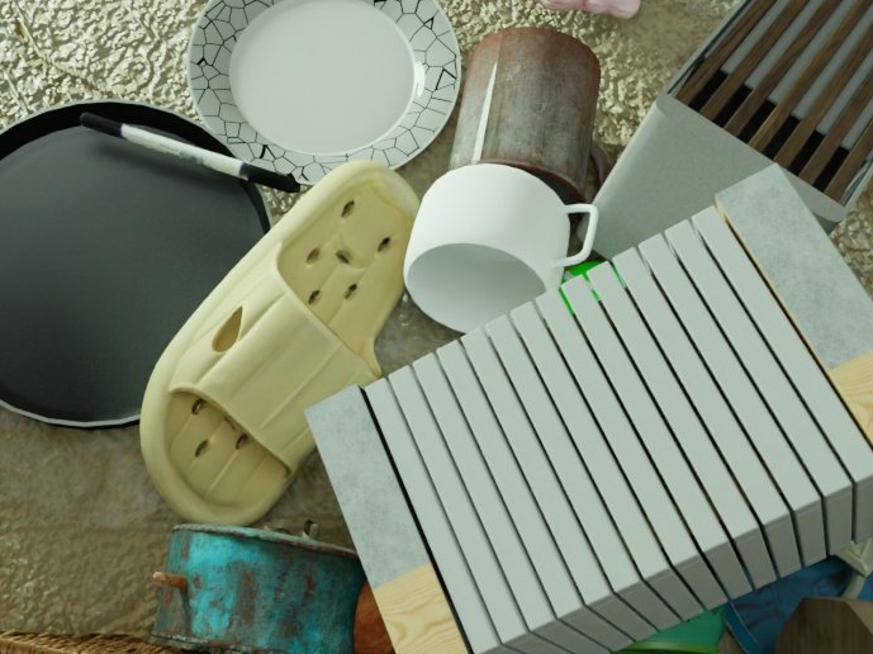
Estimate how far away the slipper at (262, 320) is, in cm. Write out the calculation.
Opposite edges: (410, 188), (162, 498)
True span across the line of sight ≈ 23.7 cm
Span in the image = √((410 - 162)² + (498 - 188)²) = 397 px
Focal length ≈ 1160 px
Distance = focal length × true span / span in the image = 1160 × 23.7 / 397 = 69.2 cm
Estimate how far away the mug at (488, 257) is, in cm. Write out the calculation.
Opposite edges: (406, 250), (591, 250)
True span across the line of sight ≈ 11.2 cm
Span in the image = 591 - 406 = 185 px
Distance = focal length × true span / span in the image = 1160 × 11.2 / 185 = 70.2 cm
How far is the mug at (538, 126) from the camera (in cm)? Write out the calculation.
Opposite edges: (567, 33), (567, 204)
True span across the line of sight ≈ 11.1 cm
Span in the image = 204 - 33 = 171 px
Distance = focal length × true span / span in the image = 1160 × 11.1 / 171 = 75.3 cm
